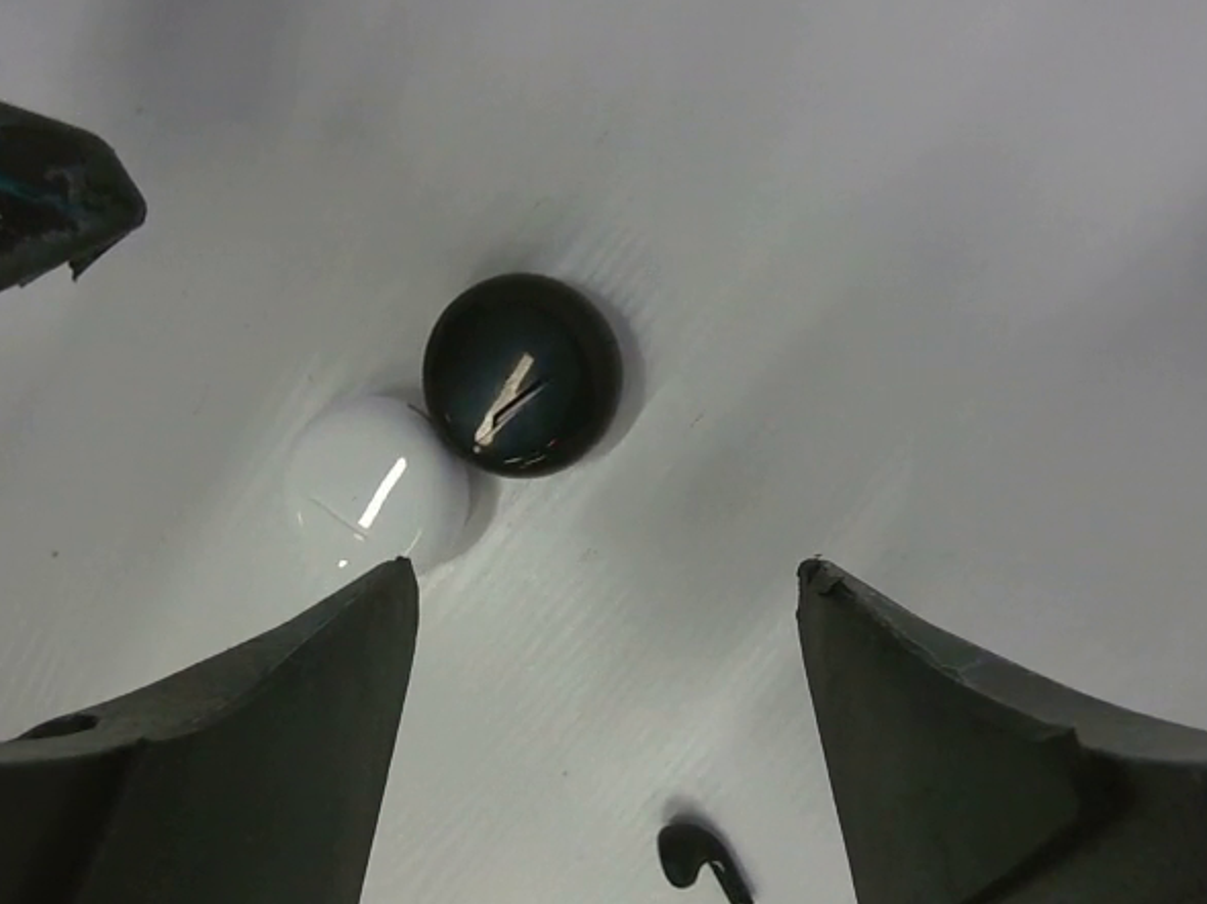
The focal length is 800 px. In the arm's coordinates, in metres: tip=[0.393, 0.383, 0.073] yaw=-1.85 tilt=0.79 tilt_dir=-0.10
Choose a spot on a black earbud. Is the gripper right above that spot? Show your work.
Black earbud: pixel (686, 845)
Going straight down, the gripper lands at: (647, 526)
Offset right in the picture ≈ 0.011 m
Offset up in the picture ≈ -0.084 m
Picture right, in the arm's axes = (cos(yaw), sin(yaw)) = (cos(-1.85), sin(-1.85)) = (-0.276, -0.961)
Picture up, in the arm's axes = (-sin(yaw), cos(yaw)) = (0.961, -0.276)
Move = offset right × picture right + offset up × picture up = 0.011 × (-0.276, -0.961) + (-0.084) × (0.961, -0.276) = (-0.084, 0.013) m
Goal = tip + move = (0.393, 0.383) + (-0.084, 0.013) = (0.309, 0.396) m
Distance to move = √((-0.084)² + 0.013²) = 0.085 m
Lined up (within 0.02 m)? 0.085 ≥ 0.02, so no
